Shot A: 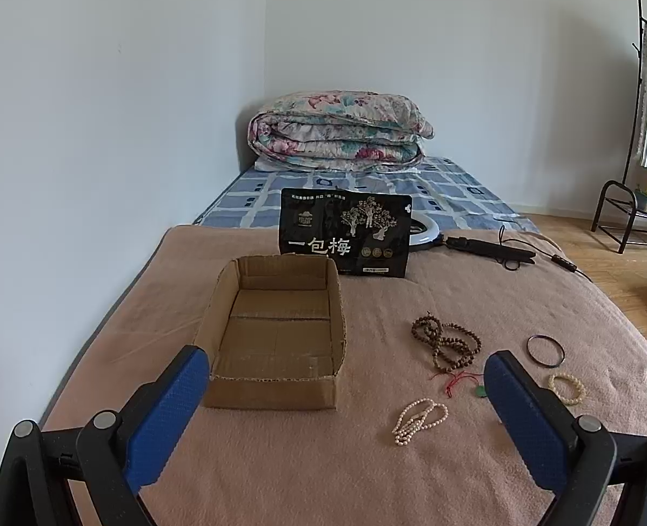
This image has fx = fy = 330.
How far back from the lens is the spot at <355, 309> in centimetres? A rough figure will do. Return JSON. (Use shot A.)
{"answer_cm": 52}
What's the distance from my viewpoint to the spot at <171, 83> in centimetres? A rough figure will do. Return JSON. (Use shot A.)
{"answer_cm": 65}
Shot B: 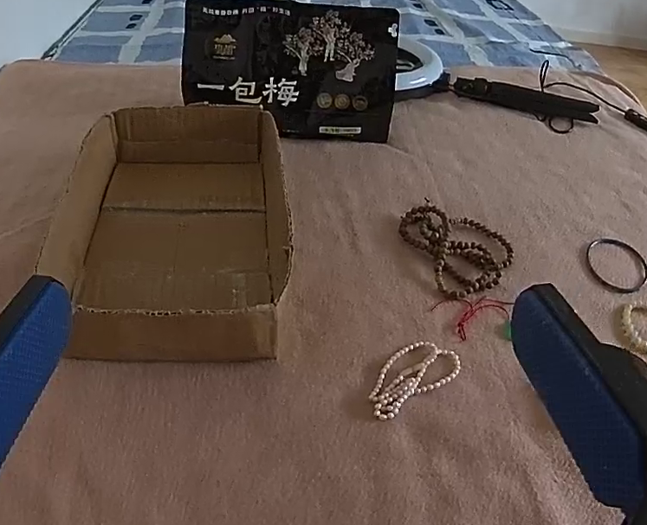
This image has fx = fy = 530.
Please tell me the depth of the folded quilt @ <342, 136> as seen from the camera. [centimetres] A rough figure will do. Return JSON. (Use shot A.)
{"answer_cm": 126}
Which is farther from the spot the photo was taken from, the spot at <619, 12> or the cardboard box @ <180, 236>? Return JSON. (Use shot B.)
{"answer": "spot at <619, 12>"}
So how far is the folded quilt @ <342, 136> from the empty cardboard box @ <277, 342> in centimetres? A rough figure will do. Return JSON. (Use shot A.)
{"answer_cm": 103}
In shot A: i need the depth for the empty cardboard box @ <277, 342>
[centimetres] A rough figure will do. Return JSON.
{"answer_cm": 45}
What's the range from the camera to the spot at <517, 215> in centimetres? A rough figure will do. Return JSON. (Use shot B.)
{"answer_cm": 51}
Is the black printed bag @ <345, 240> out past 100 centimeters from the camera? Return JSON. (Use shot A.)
{"answer": false}
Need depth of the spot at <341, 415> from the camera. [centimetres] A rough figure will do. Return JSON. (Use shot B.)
{"answer_cm": 35}
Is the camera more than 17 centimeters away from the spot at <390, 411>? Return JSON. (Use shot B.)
{"answer": true}
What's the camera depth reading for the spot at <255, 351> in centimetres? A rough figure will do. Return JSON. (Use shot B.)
{"answer_cm": 36}
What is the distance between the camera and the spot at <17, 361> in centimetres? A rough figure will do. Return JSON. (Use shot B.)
{"answer_cm": 9}
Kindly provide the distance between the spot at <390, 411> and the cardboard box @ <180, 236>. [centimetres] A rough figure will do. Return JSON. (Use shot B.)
{"answer_cm": 23}
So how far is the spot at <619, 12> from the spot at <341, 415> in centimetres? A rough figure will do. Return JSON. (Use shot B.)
{"answer_cm": 216}
